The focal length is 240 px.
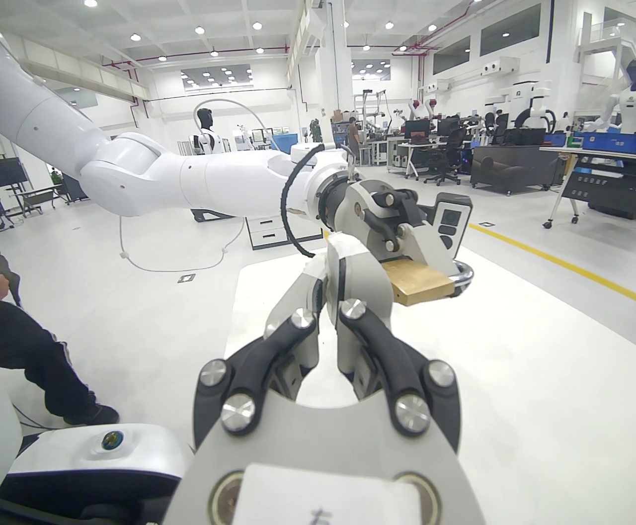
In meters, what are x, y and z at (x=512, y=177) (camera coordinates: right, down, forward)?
(2.582, -1.014, 3.187)

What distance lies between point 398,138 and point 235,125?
394.3 centimetres

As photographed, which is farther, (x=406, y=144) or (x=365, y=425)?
(x=406, y=144)

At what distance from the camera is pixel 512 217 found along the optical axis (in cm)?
255.9

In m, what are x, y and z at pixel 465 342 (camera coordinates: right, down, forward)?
(0.219, 0.142, 0.363)

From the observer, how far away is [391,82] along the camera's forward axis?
241.69 inches

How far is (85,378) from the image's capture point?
1.180 metres

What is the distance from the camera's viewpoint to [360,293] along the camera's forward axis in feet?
0.334

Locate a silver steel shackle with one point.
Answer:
(469, 274)

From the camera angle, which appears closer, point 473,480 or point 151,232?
point 473,480

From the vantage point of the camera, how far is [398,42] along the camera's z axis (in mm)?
5869

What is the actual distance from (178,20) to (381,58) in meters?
4.705

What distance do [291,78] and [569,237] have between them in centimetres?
630.4

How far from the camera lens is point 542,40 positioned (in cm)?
390.5

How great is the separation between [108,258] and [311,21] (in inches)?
198.12

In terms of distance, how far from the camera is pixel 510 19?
14.083 ft

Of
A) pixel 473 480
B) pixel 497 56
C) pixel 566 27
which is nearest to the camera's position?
pixel 473 480

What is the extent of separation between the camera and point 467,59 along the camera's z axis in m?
5.274
